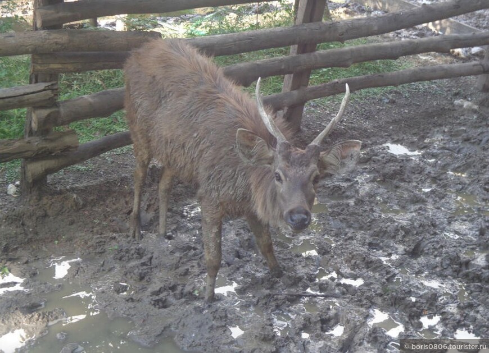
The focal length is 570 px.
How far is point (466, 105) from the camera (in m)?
8.852
